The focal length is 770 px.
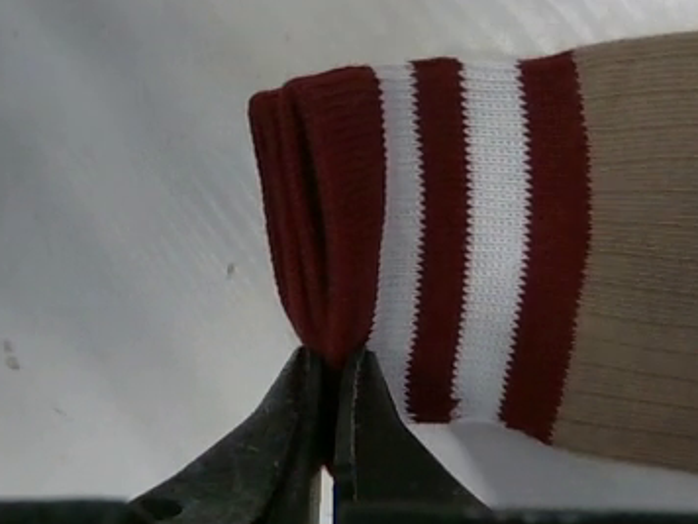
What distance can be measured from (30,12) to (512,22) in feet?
0.39

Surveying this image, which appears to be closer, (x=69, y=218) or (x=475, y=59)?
(x=475, y=59)

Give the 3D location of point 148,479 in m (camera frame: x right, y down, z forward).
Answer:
(-0.054, 0.059, 0.209)

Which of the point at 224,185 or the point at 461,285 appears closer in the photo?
the point at 461,285

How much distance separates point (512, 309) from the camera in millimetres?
145

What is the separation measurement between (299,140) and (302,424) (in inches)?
2.09

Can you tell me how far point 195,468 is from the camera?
8.8 centimetres

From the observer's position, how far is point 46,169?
19.7 centimetres

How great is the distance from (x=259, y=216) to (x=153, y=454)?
0.08 meters

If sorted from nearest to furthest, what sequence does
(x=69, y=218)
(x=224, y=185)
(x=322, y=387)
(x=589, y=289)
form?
(x=322, y=387) → (x=589, y=289) → (x=224, y=185) → (x=69, y=218)

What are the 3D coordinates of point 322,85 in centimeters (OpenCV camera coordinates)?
(-0.5, -3.0, 13.2)

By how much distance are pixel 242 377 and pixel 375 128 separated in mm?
79

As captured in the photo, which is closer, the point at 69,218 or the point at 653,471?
the point at 653,471

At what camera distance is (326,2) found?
156 millimetres

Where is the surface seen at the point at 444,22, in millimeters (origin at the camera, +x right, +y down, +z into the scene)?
(18, -46, 148)

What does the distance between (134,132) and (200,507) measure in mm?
127

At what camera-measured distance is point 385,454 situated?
9.1 cm

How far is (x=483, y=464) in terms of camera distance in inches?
6.54

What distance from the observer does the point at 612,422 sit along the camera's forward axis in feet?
0.48

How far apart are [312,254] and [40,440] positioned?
0.431 ft

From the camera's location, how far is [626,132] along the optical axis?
5.27 inches

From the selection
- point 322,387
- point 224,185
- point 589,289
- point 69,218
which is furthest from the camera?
point 69,218

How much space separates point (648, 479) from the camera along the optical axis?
0.498 feet
